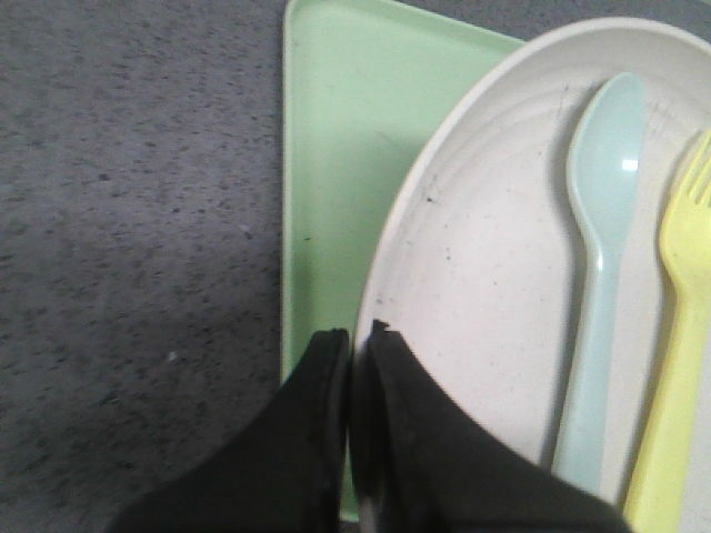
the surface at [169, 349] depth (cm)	21.4
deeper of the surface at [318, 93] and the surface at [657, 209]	surface at [318, 93]
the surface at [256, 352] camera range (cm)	22.8
